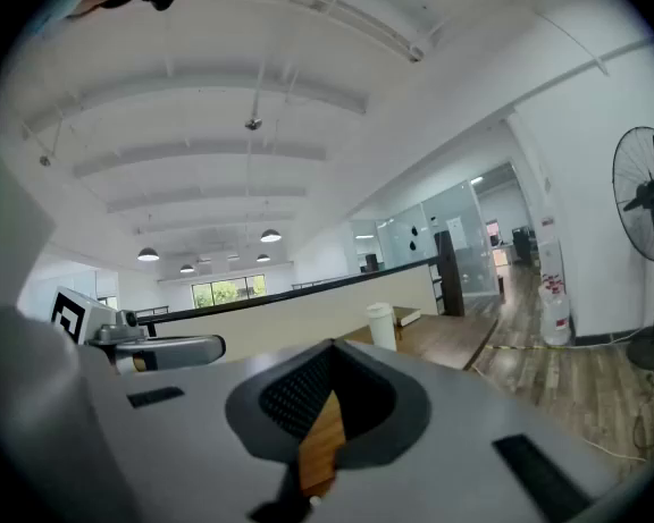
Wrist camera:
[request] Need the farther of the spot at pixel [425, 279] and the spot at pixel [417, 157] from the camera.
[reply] the spot at pixel [417, 157]
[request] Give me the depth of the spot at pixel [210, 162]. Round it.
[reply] 2.8 m
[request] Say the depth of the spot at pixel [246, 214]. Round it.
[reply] 4.8 m
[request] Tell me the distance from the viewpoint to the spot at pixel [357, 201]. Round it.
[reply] 2.8 m
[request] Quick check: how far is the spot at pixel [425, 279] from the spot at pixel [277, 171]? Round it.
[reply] 3.8 m
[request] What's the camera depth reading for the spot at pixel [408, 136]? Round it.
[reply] 1.7 m
